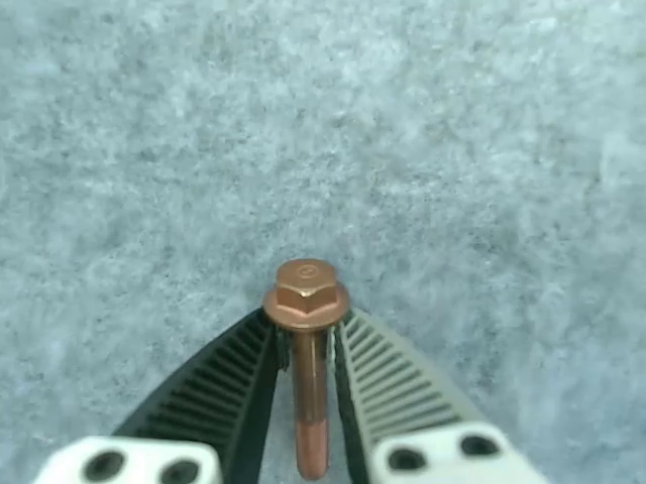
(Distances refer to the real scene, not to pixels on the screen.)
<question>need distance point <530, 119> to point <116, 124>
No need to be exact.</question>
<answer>about 10 cm</answer>
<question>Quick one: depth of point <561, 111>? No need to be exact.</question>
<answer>about 11 cm</answer>
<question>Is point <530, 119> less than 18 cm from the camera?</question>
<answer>yes</answer>
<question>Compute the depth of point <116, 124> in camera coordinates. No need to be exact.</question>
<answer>about 11 cm</answer>
